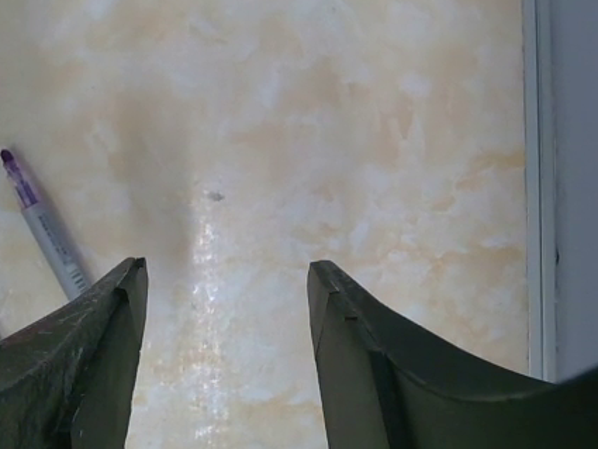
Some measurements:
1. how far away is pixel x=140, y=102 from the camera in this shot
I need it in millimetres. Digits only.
237
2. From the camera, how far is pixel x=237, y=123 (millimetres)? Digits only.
253
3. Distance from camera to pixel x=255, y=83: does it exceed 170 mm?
Yes.
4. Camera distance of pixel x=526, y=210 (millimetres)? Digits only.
313
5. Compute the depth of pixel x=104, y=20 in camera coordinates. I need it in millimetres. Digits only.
229
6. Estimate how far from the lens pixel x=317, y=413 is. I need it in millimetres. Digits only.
279
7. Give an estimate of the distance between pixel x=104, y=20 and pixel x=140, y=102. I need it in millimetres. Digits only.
38
